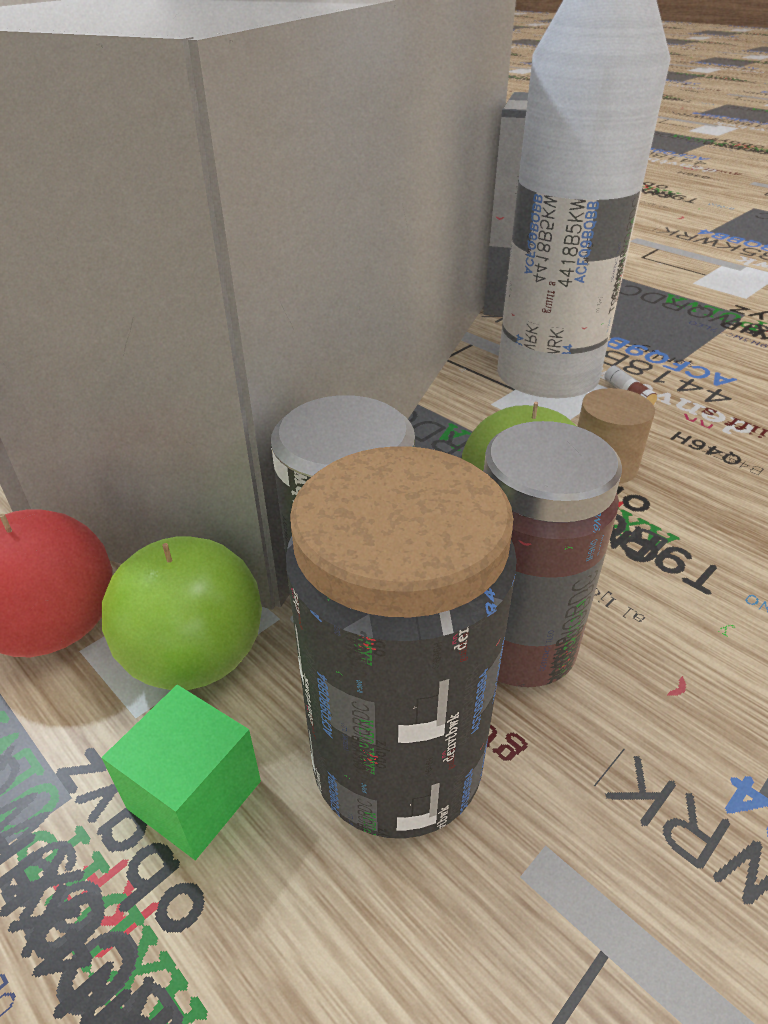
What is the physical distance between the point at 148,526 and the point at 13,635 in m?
0.089

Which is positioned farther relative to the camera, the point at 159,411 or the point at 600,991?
the point at 159,411

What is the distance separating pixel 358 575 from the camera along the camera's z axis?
19.9cm

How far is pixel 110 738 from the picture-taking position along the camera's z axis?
1.086 ft

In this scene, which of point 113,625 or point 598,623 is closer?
point 113,625

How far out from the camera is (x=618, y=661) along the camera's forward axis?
36.5 centimetres

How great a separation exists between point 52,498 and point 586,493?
30.6 cm

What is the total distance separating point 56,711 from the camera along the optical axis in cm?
34.3

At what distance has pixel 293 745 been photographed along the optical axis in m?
0.328

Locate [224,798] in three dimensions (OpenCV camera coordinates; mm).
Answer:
(-67, 120, 290)

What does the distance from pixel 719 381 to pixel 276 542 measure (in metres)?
0.429

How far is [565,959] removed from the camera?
0.259 meters

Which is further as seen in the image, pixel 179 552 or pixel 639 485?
pixel 639 485

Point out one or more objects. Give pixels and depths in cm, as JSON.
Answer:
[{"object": "cube", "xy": [184, 769], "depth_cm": 27.3}]

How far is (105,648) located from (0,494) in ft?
0.576

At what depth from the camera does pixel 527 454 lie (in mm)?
292

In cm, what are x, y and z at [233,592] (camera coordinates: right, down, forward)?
(-7.1, 3.8, 32.5)

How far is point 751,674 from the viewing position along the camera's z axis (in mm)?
358
